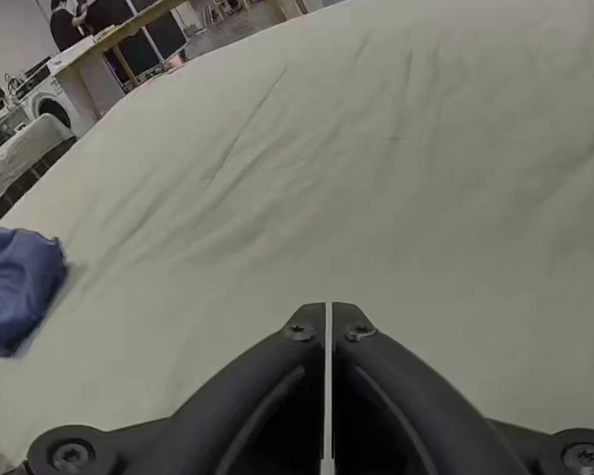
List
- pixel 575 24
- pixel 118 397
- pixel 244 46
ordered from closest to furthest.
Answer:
pixel 118 397 → pixel 575 24 → pixel 244 46

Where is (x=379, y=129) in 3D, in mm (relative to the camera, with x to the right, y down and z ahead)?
(78, -101, 331)

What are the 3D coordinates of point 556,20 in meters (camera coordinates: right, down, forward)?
(0.328, -0.256, 0.325)

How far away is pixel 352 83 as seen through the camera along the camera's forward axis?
43.5 centimetres

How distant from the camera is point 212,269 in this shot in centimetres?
29.6

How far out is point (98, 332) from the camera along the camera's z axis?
301 mm

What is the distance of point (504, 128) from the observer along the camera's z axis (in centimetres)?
25.2

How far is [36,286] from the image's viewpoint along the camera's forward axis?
368 millimetres

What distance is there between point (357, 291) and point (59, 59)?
286.6cm

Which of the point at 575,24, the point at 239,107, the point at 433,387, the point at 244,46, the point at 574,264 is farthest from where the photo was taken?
the point at 244,46

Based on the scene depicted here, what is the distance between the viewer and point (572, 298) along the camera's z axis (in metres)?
0.150

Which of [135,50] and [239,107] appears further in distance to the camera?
[135,50]

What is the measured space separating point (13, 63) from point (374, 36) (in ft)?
26.261

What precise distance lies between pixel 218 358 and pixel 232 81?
0.624 m

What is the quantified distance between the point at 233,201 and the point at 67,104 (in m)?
2.664

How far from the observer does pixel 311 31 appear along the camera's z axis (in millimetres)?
755

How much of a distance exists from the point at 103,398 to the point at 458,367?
240 mm

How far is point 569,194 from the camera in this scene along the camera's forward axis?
0.612ft

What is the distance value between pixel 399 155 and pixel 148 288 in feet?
0.811

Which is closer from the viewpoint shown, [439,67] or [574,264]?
[574,264]

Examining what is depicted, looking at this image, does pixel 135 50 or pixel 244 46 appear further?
pixel 135 50

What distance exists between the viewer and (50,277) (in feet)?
1.272

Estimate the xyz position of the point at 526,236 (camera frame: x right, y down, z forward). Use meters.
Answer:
(0.131, 0.005, 0.187)
